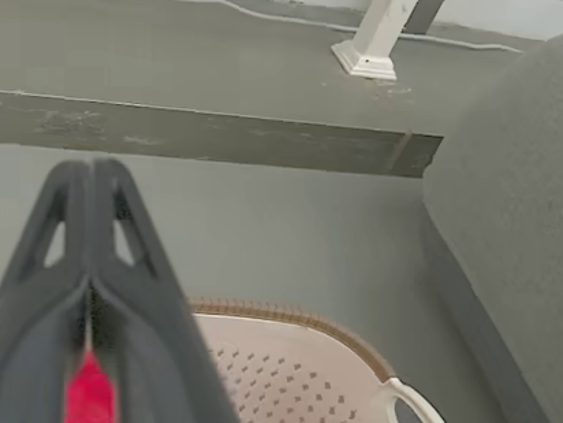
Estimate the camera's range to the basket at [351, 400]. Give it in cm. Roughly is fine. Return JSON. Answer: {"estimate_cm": 54}
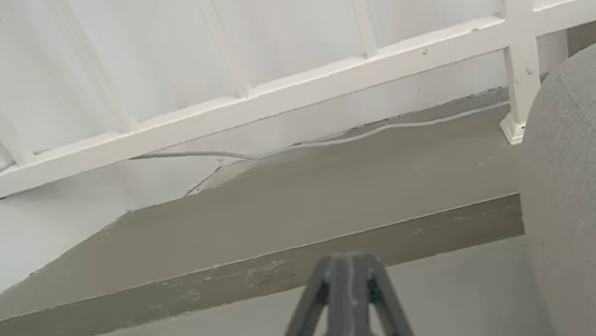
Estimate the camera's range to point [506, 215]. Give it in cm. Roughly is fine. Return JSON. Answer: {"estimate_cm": 73}
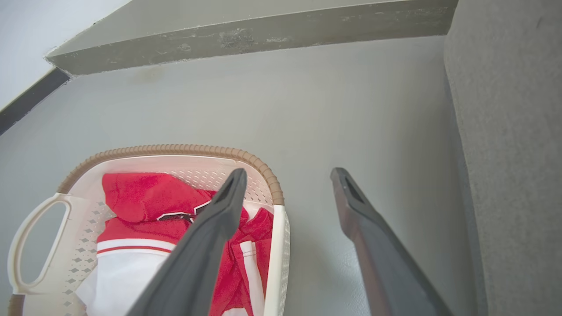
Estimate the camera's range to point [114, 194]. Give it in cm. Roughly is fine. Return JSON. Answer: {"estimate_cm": 27}
